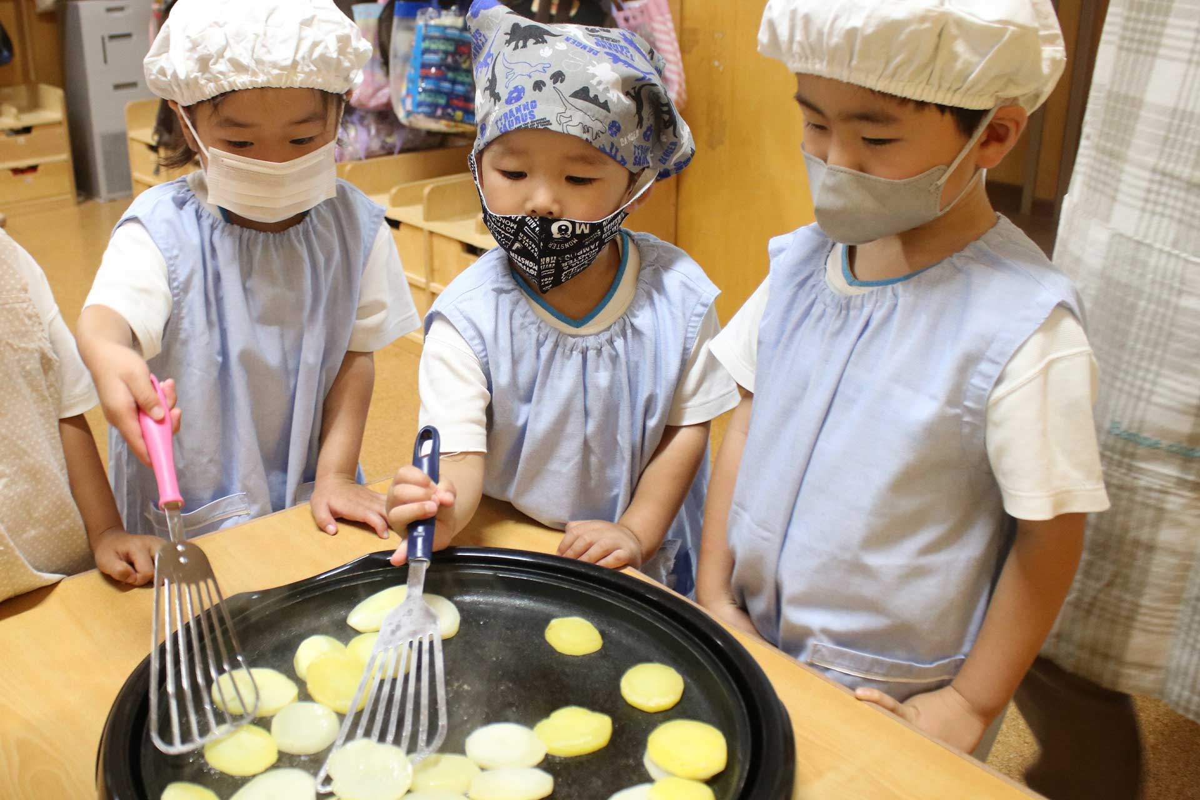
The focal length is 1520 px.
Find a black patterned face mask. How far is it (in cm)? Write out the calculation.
Location: (551, 240)
Endpoints: (484, 223), (604, 247)
Span in the image = √((604 - 484)² + (247 - 223)²) = 122 px
Real span ≈ 10.0 cm
Distance = focal length × real span / span in the image = 1520 × 10.0 / 122 = 124.6 cm
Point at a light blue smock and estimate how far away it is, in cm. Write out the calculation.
Location: (880, 459)
Endpoints: (840, 681), (1002, 217)
Span in the image = √((1002 - 840)² + (681 - 217)²) = 491 px
Real span ≈ 35.9 cm
Distance = focal length × real span / span in the image = 1520 × 35.9 / 491 = 111.1 cm
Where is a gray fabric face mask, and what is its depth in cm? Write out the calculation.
Location: (881, 198)
Endpoints: (816, 212), (984, 172)
Span in the image = √((984 - 816)² + (212 - 172)²) = 173 px
Real span ≈ 12.1 cm
Distance = focal length × real span / span in the image = 1520 × 12.1 / 173 = 106.3 cm
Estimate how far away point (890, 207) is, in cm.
105.9
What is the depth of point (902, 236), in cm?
110.6
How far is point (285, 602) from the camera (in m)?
1.024
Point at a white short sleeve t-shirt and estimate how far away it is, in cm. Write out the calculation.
Location: (1017, 407)
Endpoints: (739, 310), (1099, 454)
Span in the image = √((1099 - 739)² + (454 - 310)²) = 388 px
Real span ≈ 26.1 cm
Distance = focal length × real span / span in the image = 1520 × 26.1 / 388 = 102.2 cm
